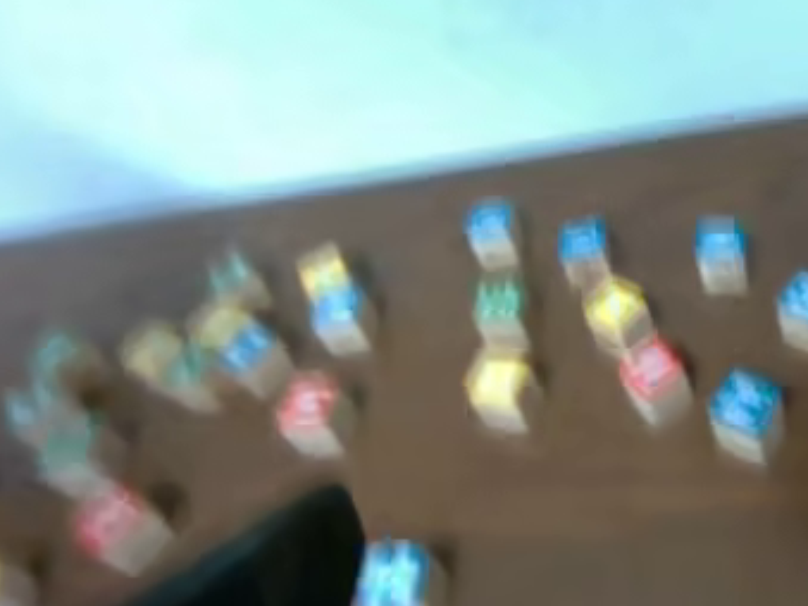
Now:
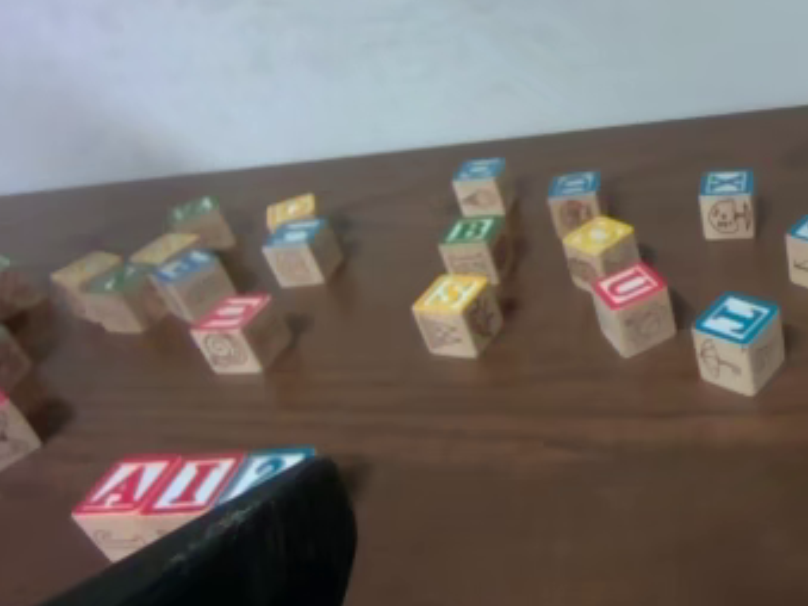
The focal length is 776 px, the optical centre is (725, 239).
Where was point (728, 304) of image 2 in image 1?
[739, 388]
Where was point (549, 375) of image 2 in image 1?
[592, 445]
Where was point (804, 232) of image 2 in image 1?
[795, 307]
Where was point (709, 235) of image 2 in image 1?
[708, 289]
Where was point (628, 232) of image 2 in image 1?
[639, 302]
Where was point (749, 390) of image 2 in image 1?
[759, 457]
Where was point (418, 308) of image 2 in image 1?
[472, 393]
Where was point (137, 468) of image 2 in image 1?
hidden
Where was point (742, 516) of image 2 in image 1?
[765, 577]
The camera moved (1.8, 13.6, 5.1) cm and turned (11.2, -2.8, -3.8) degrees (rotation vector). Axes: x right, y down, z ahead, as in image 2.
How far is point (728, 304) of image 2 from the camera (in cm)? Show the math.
Match in image 1: (739, 388)
Lens distortion: small
With the camera's turn undone = (739, 388) rotated by (-11.2, 2.8, 3.8) degrees = (763, 556)
Parallax in y = 556 − 304 = 252 px
Pixels from centre = 556 − 239 = 317 px
Depth = (focal length × move down − pixels from centre × move ahead) / parallax = (776 × 13.6 − 317 × 5.1) / 252 = (10553.6 − 1616.7) / 252 = 8936.9 / 252 = 35.5 cm
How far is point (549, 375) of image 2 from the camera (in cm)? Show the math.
Match in image 1: (592, 445)
Lens distortion: small
With the camera's turn undone = (592, 445) rotated by (-11.2, 2.8, 3.8) degrees = (603, 607)
Parallax in y = 607 − 375 = 232 px
Pixels from centre = 607 − 239 = 368 px
Depth = (focal length × move down − pixels from centre × move ahead) / parallax = (776 × 13.6 − 368 × 5.1) / 232 = (10553.6 − 1876.8) / 232 = 8676.8 / 232 = 37.4 cm
